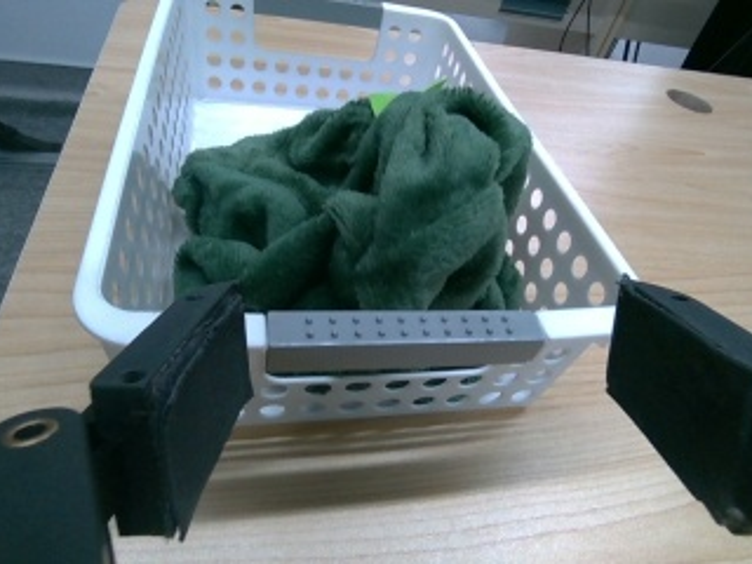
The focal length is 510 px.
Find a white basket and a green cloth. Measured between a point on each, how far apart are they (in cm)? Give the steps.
White basket: pixel (219, 90), depth ≈ 33.3 cm
Green cloth: pixel (348, 207), depth ≈ 16.8 cm
Difference in the image plane ≈ 13.8 cm
Depth difference = 33.3 - 16.8 = 16.5 cm
Total distance = √(difference in the image plane² + depth difference²) = √(13.8² + 16.5²) = 21.5 cm
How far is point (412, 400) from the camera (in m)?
0.20
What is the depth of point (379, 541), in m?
0.17
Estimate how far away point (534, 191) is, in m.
0.23
